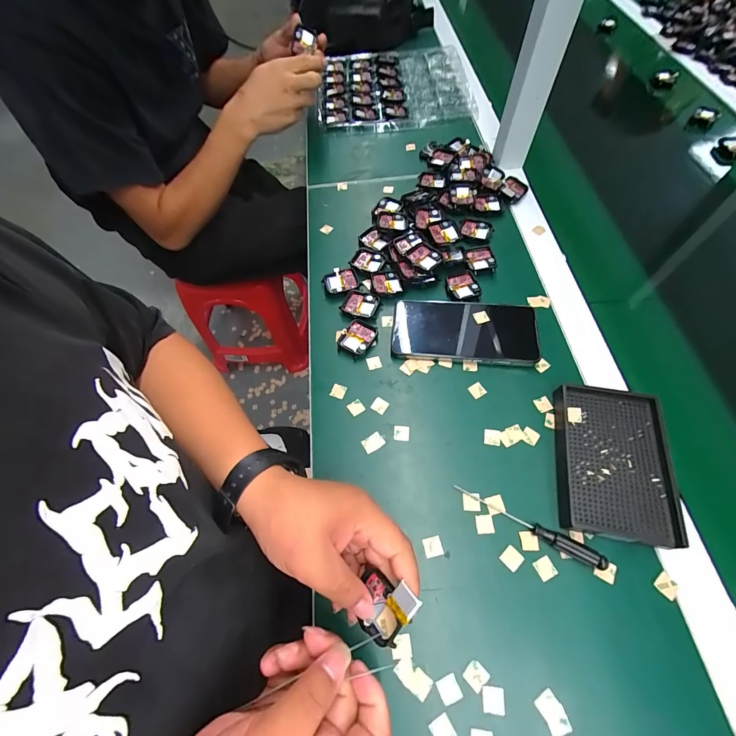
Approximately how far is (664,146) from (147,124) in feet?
6.153

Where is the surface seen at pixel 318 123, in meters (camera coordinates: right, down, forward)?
(-0.087, -0.433, 0.618)

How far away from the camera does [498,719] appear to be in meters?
0.257

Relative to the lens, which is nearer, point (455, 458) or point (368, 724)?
point (368, 724)

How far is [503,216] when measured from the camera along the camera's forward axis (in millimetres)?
499

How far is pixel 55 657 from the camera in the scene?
165mm

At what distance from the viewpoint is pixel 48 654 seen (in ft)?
0.530

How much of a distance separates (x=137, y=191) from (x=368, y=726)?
72.3cm

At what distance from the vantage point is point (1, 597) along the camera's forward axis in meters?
0.145

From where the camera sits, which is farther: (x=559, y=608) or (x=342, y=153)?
(x=342, y=153)

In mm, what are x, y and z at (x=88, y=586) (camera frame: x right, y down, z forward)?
(-141, 110, 176)

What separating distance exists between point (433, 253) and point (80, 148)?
52.0 centimetres

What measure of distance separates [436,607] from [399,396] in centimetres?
19.4

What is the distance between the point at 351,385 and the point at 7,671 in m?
0.299

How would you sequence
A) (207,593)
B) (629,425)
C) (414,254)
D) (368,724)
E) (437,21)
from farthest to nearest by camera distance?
(437,21)
(414,254)
(629,425)
(207,593)
(368,724)

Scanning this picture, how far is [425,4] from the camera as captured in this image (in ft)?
2.433

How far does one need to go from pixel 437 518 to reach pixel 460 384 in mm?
142

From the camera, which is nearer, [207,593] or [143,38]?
[207,593]

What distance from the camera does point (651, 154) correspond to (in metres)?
1.481

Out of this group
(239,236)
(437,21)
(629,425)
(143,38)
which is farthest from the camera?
(437,21)

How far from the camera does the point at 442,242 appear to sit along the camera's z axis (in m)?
0.467

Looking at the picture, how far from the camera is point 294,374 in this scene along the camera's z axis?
1217 millimetres

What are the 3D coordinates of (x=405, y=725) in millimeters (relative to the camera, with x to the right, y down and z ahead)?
(28, 265, 259)
